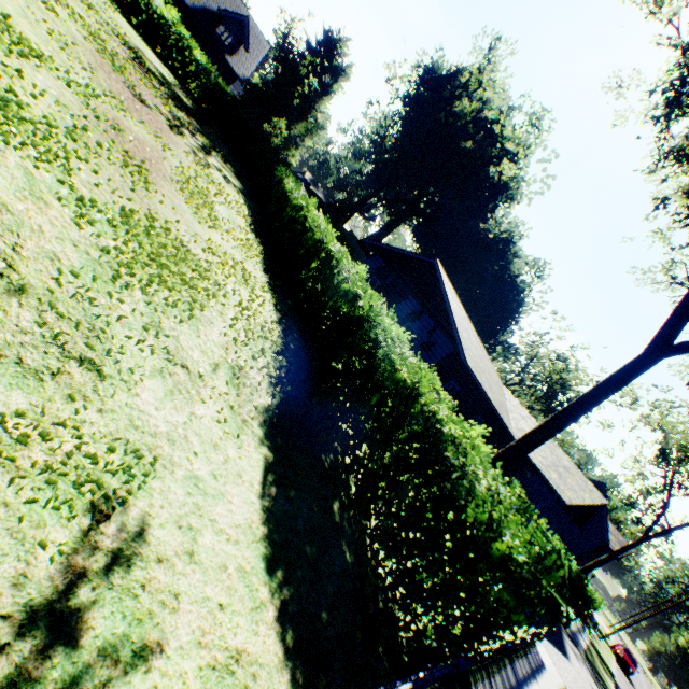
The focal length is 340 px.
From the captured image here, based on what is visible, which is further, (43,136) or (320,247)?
(320,247)

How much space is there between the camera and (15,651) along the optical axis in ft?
7.88

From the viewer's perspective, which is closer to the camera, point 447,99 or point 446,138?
point 446,138

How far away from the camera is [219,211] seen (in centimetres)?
1065

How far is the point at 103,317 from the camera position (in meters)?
4.24

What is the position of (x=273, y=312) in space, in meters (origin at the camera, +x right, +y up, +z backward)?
(-1.88, 0.84, -9.16)

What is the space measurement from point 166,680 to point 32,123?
7083 mm

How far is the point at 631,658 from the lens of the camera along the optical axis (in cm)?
3397

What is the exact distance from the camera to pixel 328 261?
11.6 m

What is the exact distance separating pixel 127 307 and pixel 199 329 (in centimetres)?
125

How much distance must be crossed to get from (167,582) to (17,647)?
1241mm

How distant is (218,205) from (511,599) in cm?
1204

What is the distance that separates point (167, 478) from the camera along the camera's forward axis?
429 cm

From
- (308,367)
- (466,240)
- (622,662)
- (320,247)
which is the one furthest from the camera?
(466,240)

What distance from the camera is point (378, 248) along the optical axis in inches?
914

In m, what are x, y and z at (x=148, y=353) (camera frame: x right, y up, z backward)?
(-2.68, -0.12, -4.69)

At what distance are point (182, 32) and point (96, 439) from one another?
2867 cm

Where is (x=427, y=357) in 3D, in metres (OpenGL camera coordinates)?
(4.01, -0.65, -16.56)

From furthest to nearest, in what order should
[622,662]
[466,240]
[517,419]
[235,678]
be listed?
1. [466,240]
2. [622,662]
3. [517,419]
4. [235,678]

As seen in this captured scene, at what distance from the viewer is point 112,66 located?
11.0 meters

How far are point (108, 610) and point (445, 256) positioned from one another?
58856 millimetres

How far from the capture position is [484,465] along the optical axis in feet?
20.4

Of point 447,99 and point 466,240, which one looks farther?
point 466,240
